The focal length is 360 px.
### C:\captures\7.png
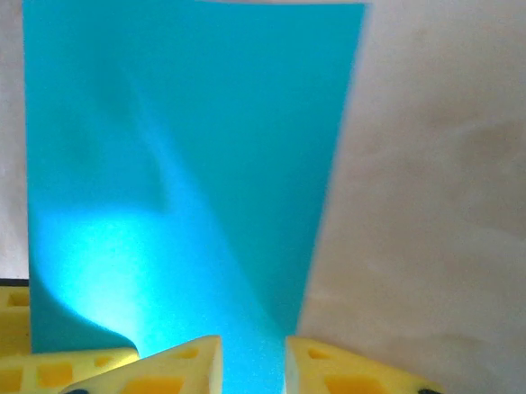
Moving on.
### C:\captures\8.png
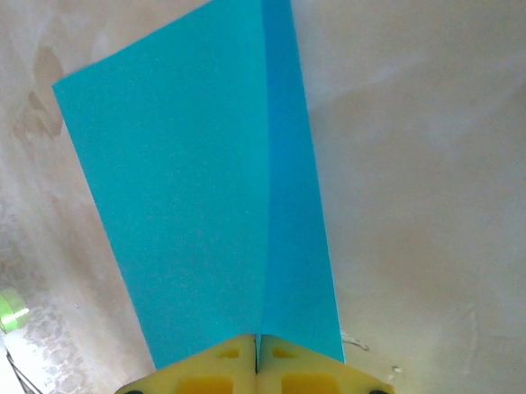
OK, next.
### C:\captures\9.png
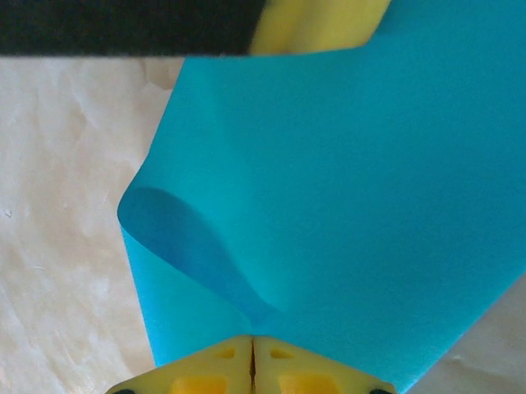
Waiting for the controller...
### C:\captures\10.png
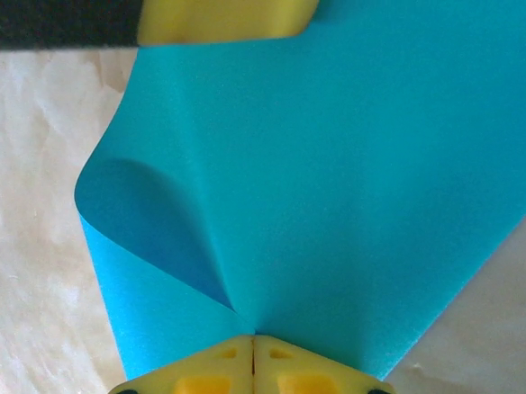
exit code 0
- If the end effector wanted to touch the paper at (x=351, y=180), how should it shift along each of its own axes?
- Should be 0.020 m right, 0.048 m up and 0.001 m forward.
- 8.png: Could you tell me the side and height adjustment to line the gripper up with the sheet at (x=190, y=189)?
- Move 0.017 m left and 0.038 m up.
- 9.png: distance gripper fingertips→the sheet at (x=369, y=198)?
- Approximately 0.050 m.
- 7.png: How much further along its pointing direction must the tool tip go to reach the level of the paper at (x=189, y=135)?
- Something like 0.033 m.
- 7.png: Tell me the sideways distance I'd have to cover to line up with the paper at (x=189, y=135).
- That's 0.018 m left.
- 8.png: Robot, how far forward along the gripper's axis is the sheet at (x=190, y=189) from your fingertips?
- About 0.022 m along the axis.
